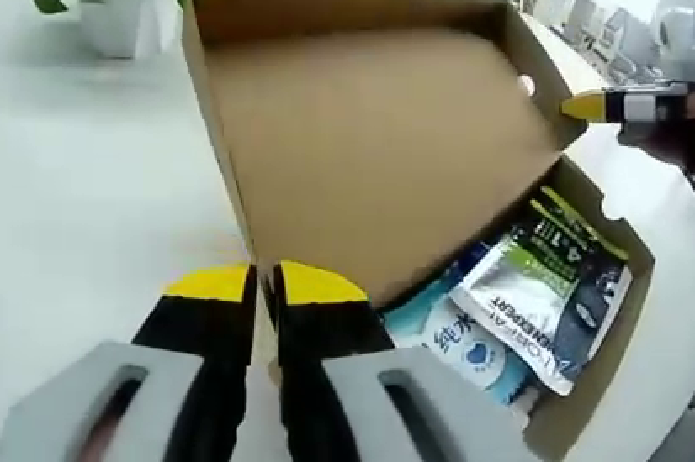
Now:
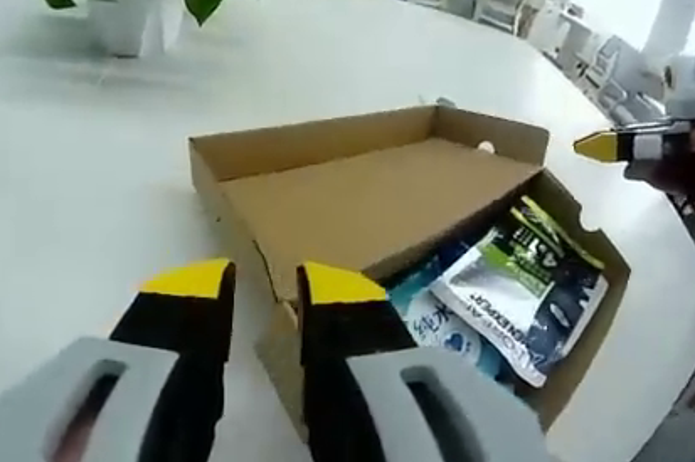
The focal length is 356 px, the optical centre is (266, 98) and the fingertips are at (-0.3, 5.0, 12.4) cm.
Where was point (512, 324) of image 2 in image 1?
[537, 329]
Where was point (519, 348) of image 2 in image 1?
[545, 355]
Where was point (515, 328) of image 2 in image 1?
[541, 333]
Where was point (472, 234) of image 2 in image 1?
[491, 232]
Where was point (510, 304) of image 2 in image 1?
[535, 307]
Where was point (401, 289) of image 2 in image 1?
[420, 298]
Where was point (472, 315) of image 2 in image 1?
[495, 322]
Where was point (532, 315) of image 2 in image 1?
[558, 317]
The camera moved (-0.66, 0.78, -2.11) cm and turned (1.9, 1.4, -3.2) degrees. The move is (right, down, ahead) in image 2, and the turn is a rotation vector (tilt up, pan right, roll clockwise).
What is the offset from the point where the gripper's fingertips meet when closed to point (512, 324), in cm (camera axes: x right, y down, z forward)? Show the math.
In image 1: (537, 329)
Lens distortion: too large to triangulate
Depth: about 15.8 cm
Right of the camera: about 16.5 cm
Down from the camera: about 15.1 cm
Offset = (right, down, depth) - fingertips = (16.5, 15.1, 15.8) - (-0.3, 5.0, 12.4) = (16.8, 10.1, 3.4) cm
If I closed now, would that point be between the fingertips? no
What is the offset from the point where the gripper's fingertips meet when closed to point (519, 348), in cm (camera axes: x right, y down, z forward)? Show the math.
In image 1: (545, 355)
Lens distortion: too large to triangulate
Depth: about 14.1 cm
Right of the camera: about 16.4 cm
Down from the camera: about 16.2 cm
Offset = (right, down, depth) - fingertips = (16.4, 16.2, 14.1) - (-0.3, 5.0, 12.4) = (16.7, 11.2, 1.7) cm
If I closed now, would that point be between the fingertips? no
